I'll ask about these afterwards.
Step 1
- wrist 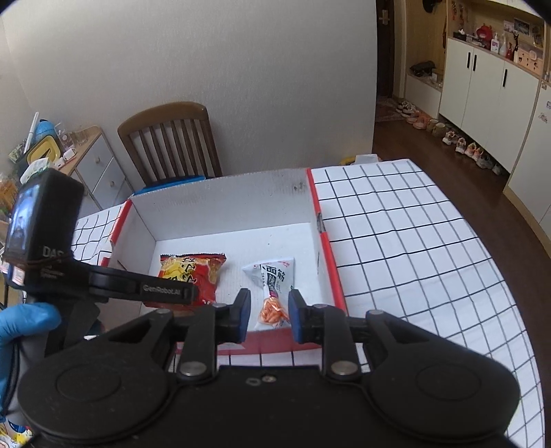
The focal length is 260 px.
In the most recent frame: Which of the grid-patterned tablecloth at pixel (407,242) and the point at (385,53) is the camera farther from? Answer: It would be the point at (385,53).
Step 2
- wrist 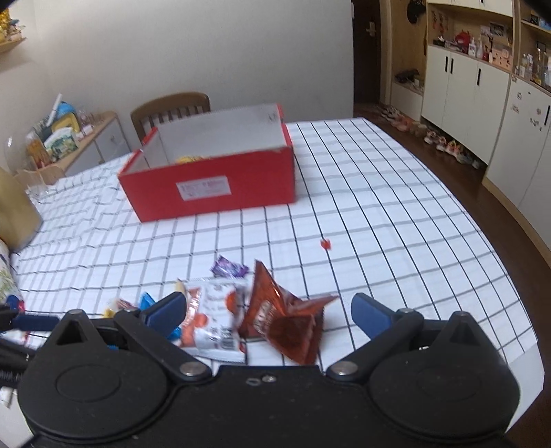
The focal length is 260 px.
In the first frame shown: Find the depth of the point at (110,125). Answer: I'd estimate 898 mm.
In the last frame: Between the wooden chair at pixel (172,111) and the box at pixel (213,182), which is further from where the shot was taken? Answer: Farther: the wooden chair
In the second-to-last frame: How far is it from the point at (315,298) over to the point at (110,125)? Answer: It comes to 1114 mm.
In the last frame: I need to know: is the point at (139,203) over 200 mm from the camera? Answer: yes
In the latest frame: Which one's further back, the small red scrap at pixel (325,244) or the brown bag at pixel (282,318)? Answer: Probably the small red scrap.
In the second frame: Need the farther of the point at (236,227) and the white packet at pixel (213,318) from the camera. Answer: The point at (236,227) is deeper.
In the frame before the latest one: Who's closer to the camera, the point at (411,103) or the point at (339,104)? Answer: The point at (339,104), I think.
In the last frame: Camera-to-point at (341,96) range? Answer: Close to 1208 mm.
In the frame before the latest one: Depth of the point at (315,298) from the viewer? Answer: About 320 mm.
